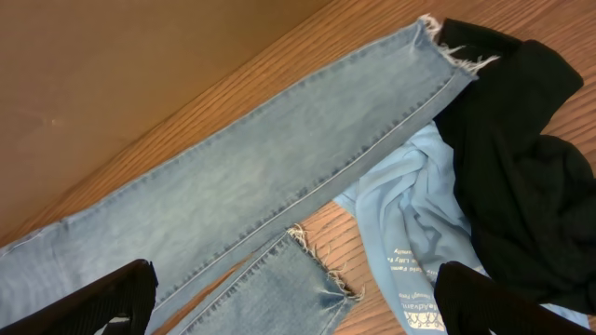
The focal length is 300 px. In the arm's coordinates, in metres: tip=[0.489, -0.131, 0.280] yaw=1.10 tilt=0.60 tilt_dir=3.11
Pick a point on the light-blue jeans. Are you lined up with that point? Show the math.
Light-blue jeans: pixel (206, 213)
Going straight down, the gripper lands at: (359, 220)
Gap right in the image ≈ -0.219 m
Gap up in the image ≈ 0.002 m
Image right, in the arm's axes = (cos(yaw), sin(yaw)) = (cos(1.10), sin(1.10)) = (0.454, 0.891)
Image up, in the arm's axes = (-sin(yaw), cos(yaw)) = (-0.891, 0.454)
Move = gap right × image right + gap up × image up = -0.219 × (0.454, 0.891) + 0.002 × (-0.891, 0.454) = (-0.101, -0.194) m
Goal = tip + move = (0.489, -0.131) + (-0.101, -0.194) = (0.388, -0.325) m
Distance to move = √((-0.101)² + (-0.194)²) = 0.219 m
Lined up (within 0.02 m)? 0.219 ≥ 0.02, so no
